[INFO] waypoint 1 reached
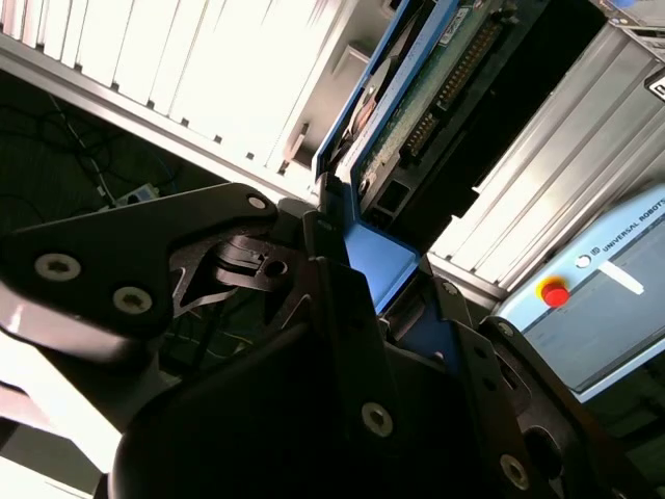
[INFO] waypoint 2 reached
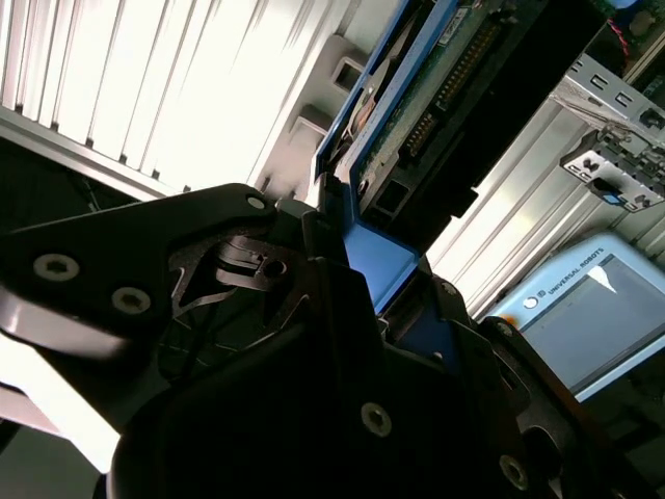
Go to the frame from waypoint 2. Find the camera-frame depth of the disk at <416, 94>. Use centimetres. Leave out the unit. 13.7
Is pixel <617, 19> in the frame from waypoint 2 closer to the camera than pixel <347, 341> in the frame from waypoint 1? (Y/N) N.
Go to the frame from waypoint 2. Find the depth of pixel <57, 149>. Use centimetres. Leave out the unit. 47.7
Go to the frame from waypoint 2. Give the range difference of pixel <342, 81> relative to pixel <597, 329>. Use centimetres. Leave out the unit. -14.9
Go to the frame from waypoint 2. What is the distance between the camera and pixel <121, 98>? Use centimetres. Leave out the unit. 44.6
